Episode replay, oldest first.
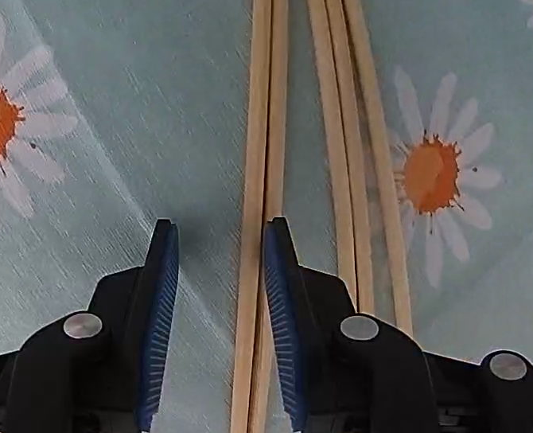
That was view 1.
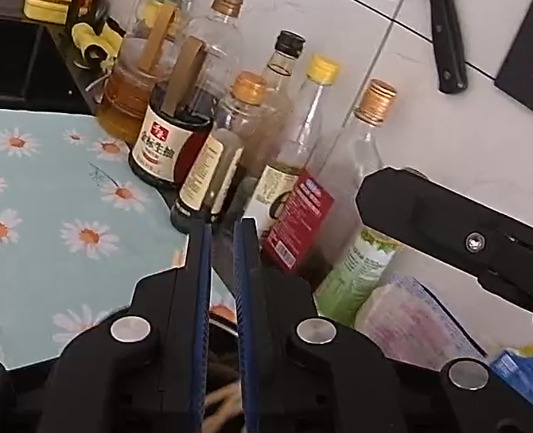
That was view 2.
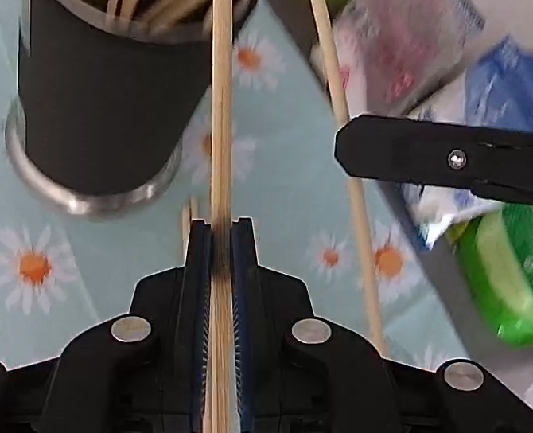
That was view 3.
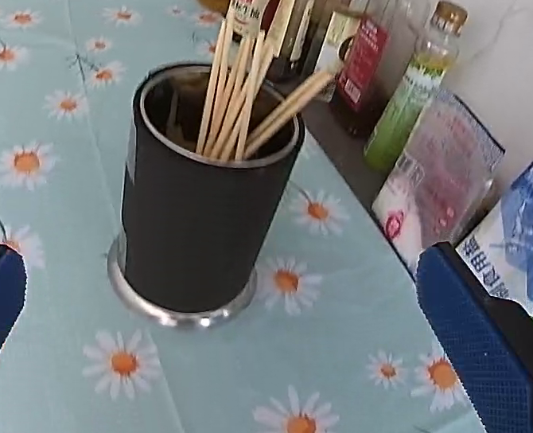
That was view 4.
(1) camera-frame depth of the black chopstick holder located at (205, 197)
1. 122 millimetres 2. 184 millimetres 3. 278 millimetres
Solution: 3
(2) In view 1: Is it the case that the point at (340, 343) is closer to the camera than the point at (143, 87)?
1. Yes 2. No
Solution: 1
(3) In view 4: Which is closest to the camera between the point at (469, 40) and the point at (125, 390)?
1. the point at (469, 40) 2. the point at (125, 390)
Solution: 2
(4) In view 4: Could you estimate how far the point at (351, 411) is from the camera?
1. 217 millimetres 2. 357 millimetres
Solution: 2
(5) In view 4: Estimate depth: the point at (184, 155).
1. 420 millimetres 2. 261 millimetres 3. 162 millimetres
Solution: 2
